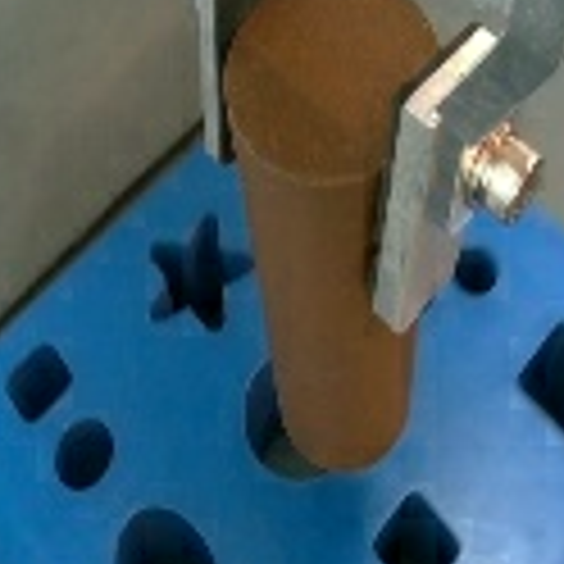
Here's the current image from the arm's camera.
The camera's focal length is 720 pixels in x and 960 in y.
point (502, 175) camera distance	5 in.
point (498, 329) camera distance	11 in.
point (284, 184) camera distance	5 in.
